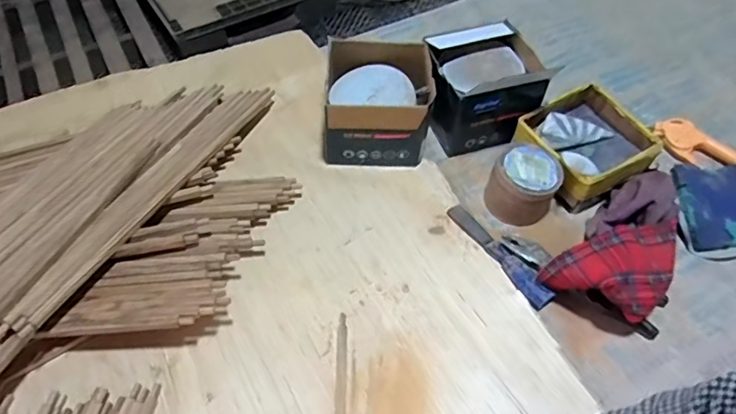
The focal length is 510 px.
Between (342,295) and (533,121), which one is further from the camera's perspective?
(533,121)

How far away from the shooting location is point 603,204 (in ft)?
2.211

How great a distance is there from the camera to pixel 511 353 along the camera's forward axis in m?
0.564

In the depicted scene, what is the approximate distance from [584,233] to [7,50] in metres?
1.911

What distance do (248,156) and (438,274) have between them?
0.316 m

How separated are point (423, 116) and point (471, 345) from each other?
0.279 metres

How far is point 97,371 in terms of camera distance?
55.1 cm

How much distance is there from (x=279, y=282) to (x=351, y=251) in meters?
0.095

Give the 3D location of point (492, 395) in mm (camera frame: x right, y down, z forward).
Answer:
(130, 197, 536)

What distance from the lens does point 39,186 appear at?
2.036 ft

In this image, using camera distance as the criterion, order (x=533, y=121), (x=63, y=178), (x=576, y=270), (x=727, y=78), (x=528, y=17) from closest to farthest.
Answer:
(x=576, y=270) < (x=63, y=178) < (x=533, y=121) < (x=727, y=78) < (x=528, y=17)

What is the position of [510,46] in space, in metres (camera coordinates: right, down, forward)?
(0.198, -0.223, 0.716)

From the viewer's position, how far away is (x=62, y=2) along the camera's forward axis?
1.874m

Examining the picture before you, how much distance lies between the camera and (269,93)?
0.749 m

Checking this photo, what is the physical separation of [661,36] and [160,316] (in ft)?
2.788

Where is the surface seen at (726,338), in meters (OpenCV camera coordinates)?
(0.394, 0.145, 0.567)

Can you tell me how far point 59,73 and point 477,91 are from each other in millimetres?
1557

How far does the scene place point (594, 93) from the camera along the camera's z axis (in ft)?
2.324

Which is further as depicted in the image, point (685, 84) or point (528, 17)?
point (528, 17)

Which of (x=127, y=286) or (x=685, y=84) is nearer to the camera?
(x=127, y=286)

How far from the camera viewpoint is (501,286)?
61.1cm

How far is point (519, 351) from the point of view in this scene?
56.6cm

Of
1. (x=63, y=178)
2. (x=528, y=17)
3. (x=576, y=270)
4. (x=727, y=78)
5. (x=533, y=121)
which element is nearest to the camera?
(x=576, y=270)
